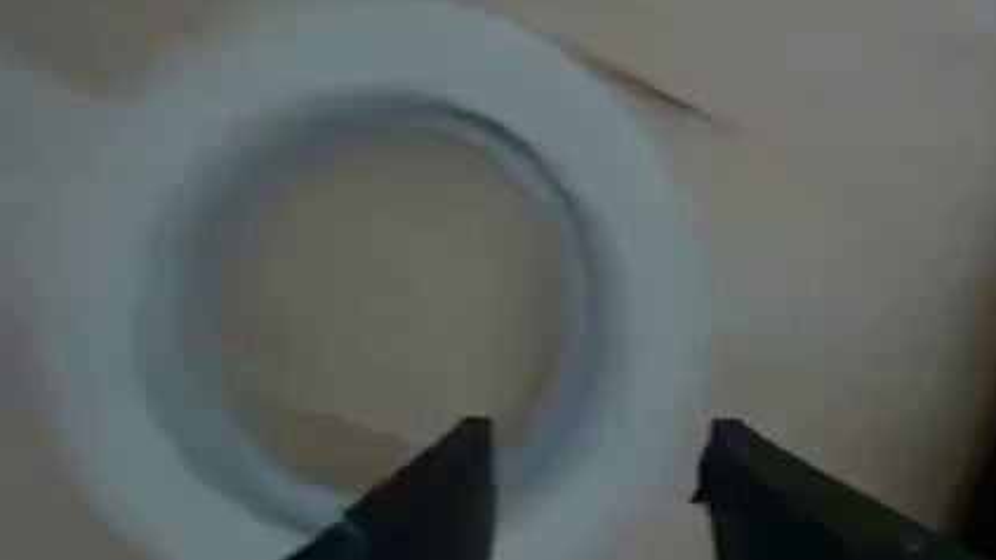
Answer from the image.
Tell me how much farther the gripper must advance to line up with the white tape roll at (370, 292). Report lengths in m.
Roughly 0.05 m
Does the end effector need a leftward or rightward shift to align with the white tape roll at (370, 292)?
Left
